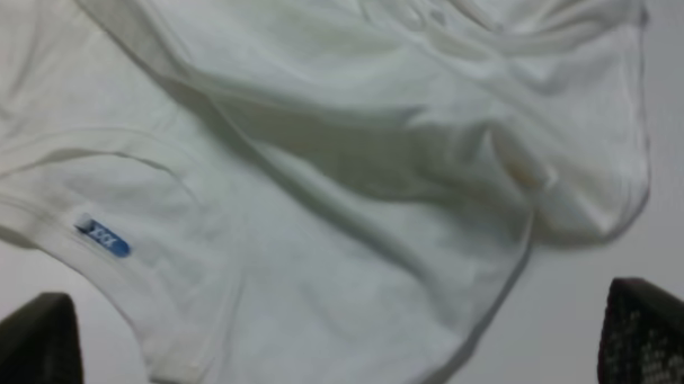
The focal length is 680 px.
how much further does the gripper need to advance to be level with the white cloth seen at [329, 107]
Roughly 0.265 m
